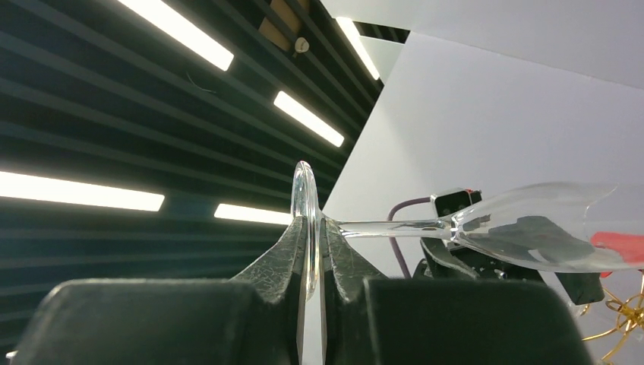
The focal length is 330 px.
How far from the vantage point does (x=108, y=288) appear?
0.033m

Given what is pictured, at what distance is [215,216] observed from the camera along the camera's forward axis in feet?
7.423

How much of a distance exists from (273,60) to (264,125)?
1.391 feet

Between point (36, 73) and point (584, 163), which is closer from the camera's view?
point (584, 163)

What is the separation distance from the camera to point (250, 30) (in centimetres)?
176.8

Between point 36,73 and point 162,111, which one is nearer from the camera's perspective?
point 36,73

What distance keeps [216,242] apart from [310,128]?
3.690ft

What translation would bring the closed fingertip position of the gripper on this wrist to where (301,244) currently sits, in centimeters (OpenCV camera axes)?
(-0.3, 0.3, -3.6)

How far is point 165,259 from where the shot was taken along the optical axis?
6.853ft

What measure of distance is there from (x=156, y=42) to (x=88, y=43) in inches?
10.25

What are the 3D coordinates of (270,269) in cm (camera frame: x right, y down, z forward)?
(-1.3, 2.3, 8.6)

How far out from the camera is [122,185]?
162.7 cm

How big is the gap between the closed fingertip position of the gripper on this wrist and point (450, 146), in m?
0.783

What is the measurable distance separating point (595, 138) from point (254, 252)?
252.4 centimetres

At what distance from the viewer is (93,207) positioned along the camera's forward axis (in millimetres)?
1563

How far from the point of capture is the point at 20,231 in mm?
1372

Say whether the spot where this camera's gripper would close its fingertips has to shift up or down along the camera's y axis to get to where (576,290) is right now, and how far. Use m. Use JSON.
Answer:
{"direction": "down", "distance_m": 0.071}

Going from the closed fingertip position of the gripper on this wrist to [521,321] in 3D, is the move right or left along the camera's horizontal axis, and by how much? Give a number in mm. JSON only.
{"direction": "right", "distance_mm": 22}

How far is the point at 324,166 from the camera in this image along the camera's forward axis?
3106 mm

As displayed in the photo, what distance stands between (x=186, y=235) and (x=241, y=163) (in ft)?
1.937

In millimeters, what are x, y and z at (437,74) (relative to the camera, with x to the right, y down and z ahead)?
(318, -288, 884)

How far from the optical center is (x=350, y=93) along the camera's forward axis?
2.846 metres

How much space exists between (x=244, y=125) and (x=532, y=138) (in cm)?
165.1

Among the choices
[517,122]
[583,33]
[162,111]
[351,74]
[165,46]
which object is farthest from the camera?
[351,74]

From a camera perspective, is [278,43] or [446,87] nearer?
[446,87]

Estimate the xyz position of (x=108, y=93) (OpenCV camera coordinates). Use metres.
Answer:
(-0.886, -0.372, 1.367)

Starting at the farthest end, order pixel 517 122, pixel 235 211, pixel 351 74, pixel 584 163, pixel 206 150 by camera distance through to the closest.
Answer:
pixel 351 74
pixel 235 211
pixel 206 150
pixel 517 122
pixel 584 163
